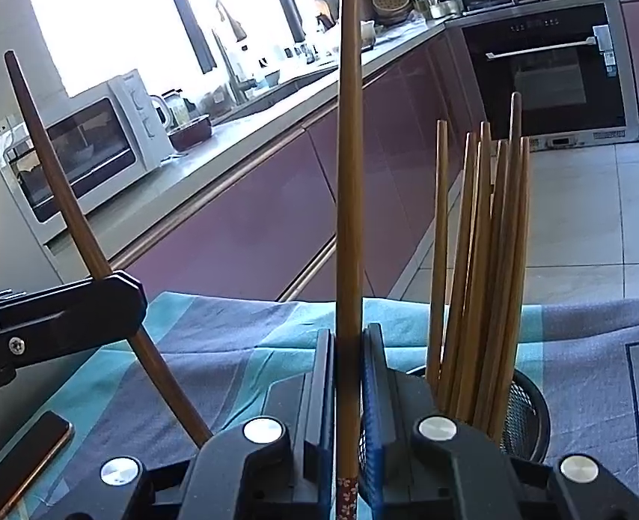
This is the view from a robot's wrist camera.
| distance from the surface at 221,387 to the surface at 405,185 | 1.40 meters |
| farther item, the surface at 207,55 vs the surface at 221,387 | the surface at 207,55 |
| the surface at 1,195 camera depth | 0.51 meters |
